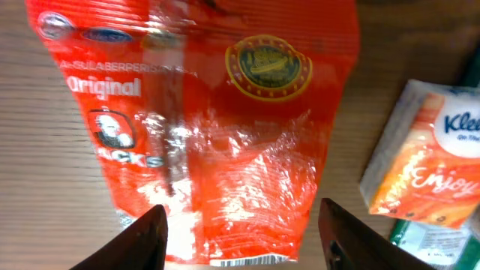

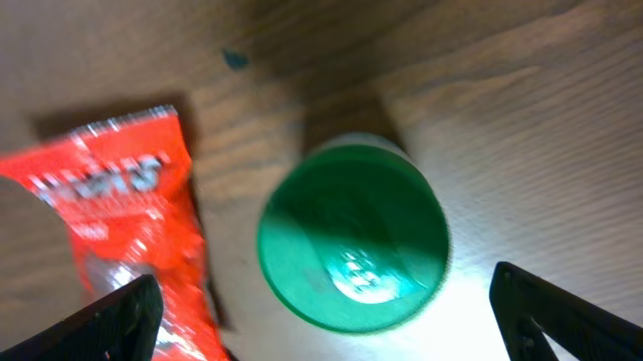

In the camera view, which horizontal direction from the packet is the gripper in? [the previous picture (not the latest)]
Left

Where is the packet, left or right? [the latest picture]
Left

